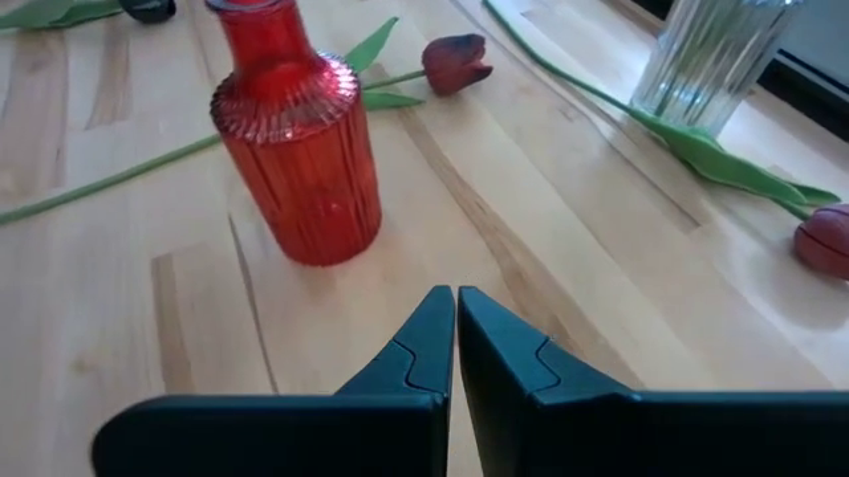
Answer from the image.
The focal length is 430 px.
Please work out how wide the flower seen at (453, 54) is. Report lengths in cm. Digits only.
3.9
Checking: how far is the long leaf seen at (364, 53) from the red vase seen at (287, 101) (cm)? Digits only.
16.3
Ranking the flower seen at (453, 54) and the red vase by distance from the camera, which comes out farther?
flower
